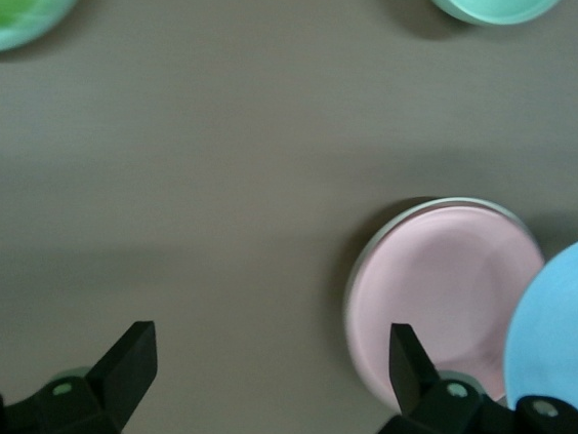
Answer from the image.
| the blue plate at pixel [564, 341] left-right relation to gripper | right |
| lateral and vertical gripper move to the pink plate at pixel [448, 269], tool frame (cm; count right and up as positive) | 14.8, -2.2 |
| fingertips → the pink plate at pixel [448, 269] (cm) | 24.8 |
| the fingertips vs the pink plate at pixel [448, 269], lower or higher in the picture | lower |
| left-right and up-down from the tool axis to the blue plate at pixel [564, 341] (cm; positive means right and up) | 23.5, -7.4 |
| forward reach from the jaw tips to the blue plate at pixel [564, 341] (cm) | 16.3 |
